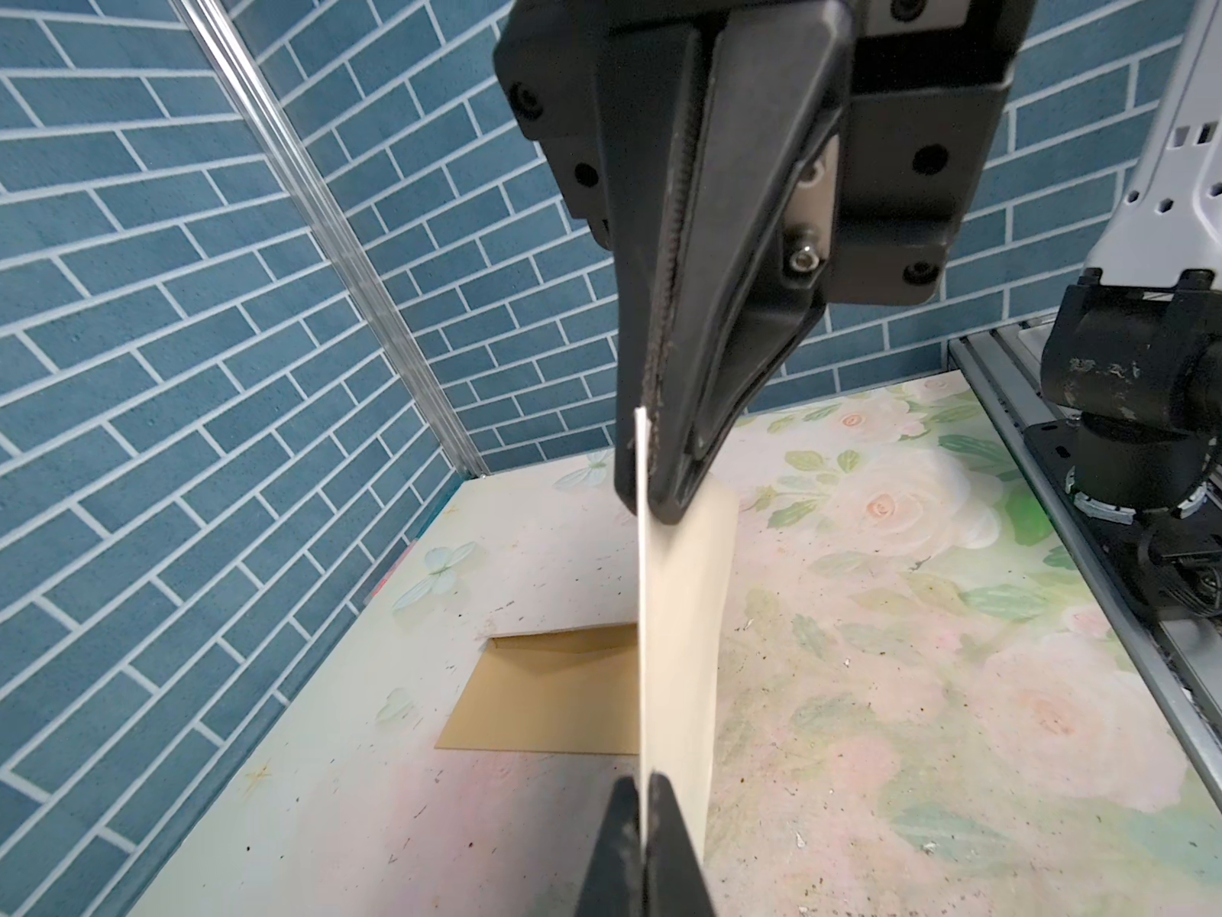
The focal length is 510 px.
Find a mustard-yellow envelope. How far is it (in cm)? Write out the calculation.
Pixel: (551, 699)
Endpoints: (537, 633), (537, 753)
Size in pixels = 753 - 633 = 120 px
Physical size ≈ 10.8 cm
Distance = focal length · physical size / size in pixels = 510 · 10.8 / 120 = 45.9 cm
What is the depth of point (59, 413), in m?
0.439
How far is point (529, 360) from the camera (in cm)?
75.9
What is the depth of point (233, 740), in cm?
52.5
